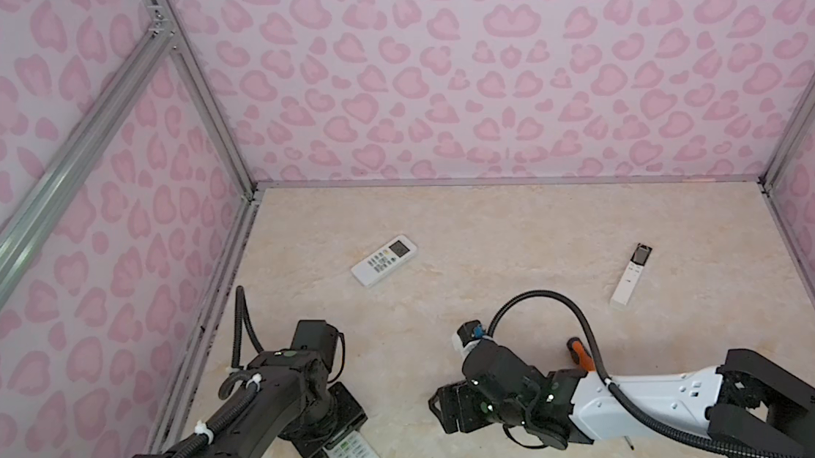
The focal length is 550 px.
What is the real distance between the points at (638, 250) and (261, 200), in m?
0.815
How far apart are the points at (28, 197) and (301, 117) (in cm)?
52.4
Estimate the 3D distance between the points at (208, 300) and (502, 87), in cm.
71.9
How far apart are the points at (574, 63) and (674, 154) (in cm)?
34.4
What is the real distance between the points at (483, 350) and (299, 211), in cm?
66.1
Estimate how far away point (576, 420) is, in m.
0.615
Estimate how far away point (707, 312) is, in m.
1.026
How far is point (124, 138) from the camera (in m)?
0.867
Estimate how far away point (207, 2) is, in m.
0.939
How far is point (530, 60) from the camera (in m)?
1.041
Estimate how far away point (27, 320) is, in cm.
68.1
